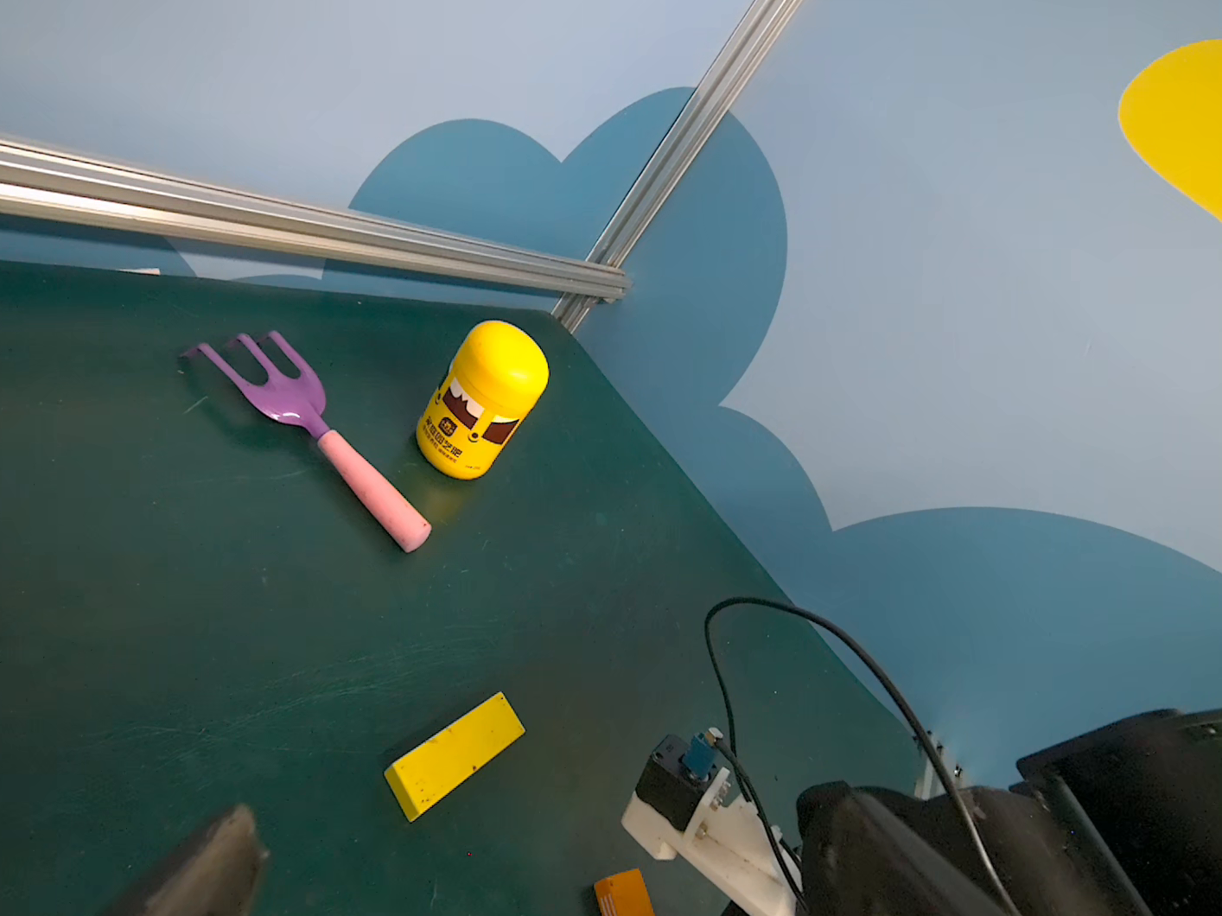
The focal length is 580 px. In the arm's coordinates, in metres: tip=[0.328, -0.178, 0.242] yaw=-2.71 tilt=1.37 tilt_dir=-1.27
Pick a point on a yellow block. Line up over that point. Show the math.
Yellow block: pixel (454, 753)
Where the gripper would land: below the image
Offset right in the image ≈ 0.074 m
Offset up in the image ≈ 0.111 m
Image right, in the arm's axes = (cos(yaw), sin(yaw)) = (cos(-2.71), sin(-2.71)) = (-0.908, -0.418)
Image up, in the arm's axes = (-sin(yaw), cos(yaw)) = (0.418, -0.908)
Move = offset right * image right + offset up * image up = 0.074 * (-0.908, -0.418) + 0.111 * (0.418, -0.908) = (-0.021, -0.132) m
New position = tip + move = (0.328, -0.178) + (-0.021, -0.132) = (0.307, -0.310) m
Distance to move = sqrt((-0.021)^2 + (-0.132)^2) = 0.134 m
Lined up before the move (within 0.02 m)? 0.134 >= 0.02, so no
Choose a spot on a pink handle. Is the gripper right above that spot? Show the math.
Pink handle: pixel (408, 527)
Where the gripper would land: below the image
Offset right in the image ≈ 0.018 m
Offset up in the image ≈ 0.238 m
Image right, in the arm's axes = (cos(yaw), sin(yaw)) = (cos(-2.71), sin(-2.71)) = (-0.908, -0.418)
Image up, in the arm's axes = (-sin(yaw), cos(yaw)) = (0.418, -0.908)
Move = offset right * image right + offset up * image up = 0.018 * (-0.908, -0.418) + 0.238 * (0.418, -0.908) = (0.083, -0.224) m
New position = tip + move = (0.328, -0.178) + (0.083, -0.224) = (0.411, -0.402) m
Distance to move = sqrt(0.083^2 + (-0.224)^2) = 0.239 m
Lined up (within 0.02 m)? 0.239 >= 0.02, so no
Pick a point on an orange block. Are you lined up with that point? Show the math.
Orange block: pixel (620, 894)
Where the gripper would land: below the image
Offset right in the image ≈ 0.186 m
Offset up in the image ≈ 0.064 m
Image right, in the arm's axes = (cos(yaw), sin(yaw)) = (cos(-2.71), sin(-2.71)) = (-0.908, -0.418)
Image up, in the arm's axes = (-sin(yaw), cos(yaw)) = (0.418, -0.908)
Move = offset right * image right + offset up * image up = 0.186 * (-0.908, -0.418) + 0.064 * (0.418, -0.908) = (-0.142, -0.136) m
New position = tip + move = (0.328, -0.178) + (-0.142, -0.136) = (0.186, -0.314) m
Distance to move = sqrt((-0.142)^2 + (-0.136)^2) = 0.197 m
Lined up (within 0.02 m)? 0.197 >= 0.02, so no
